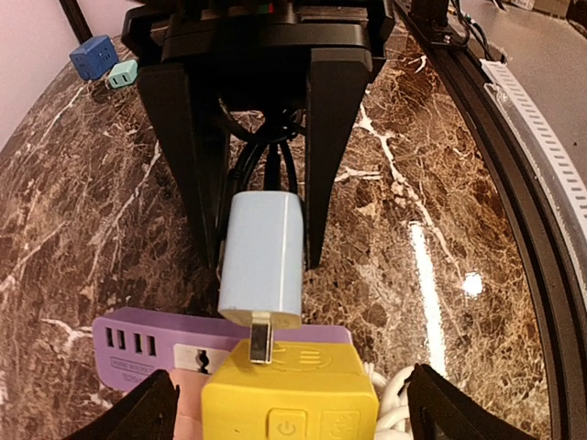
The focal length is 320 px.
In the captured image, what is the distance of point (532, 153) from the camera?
253mm

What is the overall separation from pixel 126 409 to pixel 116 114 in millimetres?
402

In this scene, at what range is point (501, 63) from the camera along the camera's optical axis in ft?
1.15

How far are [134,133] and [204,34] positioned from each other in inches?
11.46

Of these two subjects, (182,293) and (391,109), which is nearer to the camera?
(182,293)

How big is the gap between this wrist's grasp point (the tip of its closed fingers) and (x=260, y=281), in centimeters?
3.7

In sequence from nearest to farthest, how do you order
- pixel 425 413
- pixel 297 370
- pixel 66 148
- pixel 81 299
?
pixel 425 413 → pixel 297 370 → pixel 81 299 → pixel 66 148

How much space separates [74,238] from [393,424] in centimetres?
30.5

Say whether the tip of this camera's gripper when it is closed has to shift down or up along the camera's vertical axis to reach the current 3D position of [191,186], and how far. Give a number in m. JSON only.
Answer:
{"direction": "up", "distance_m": 0.066}

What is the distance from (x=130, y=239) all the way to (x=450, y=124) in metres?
0.33

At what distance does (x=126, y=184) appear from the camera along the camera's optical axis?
11.40 inches

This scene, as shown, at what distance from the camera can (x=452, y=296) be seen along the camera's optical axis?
197 millimetres

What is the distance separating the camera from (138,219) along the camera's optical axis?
263mm

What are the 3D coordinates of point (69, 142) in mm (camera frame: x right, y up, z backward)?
(-296, 108, -351)

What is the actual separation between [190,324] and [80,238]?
175 millimetres

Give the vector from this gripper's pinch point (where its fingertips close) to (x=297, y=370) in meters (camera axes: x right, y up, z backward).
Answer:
(0.002, 0.000, -0.012)

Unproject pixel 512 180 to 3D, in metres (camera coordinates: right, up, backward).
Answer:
(0.214, 0.039, -0.243)

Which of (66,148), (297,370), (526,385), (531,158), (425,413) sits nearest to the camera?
(425,413)

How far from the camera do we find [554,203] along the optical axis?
21.8 centimetres

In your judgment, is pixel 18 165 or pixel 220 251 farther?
pixel 18 165

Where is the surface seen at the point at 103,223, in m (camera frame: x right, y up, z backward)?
(-0.175, -0.002, -0.266)

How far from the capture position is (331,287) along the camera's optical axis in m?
0.21

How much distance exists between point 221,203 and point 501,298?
0.674 ft

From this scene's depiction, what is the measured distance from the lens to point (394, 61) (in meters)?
0.36

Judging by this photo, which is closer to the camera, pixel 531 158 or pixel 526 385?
pixel 526 385

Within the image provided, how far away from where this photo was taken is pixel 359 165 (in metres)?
0.27

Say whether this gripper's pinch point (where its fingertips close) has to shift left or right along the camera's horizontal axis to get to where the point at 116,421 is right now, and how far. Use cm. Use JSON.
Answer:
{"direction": "left", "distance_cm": 4.4}
